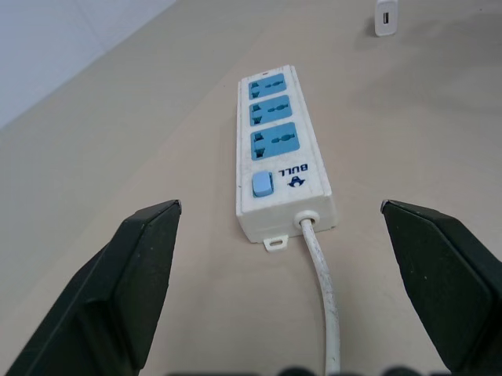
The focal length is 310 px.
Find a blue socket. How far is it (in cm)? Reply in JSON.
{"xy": [274, 142], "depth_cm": 20.9}
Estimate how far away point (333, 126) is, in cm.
25.7
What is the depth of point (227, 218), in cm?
22.6
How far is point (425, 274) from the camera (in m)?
0.079
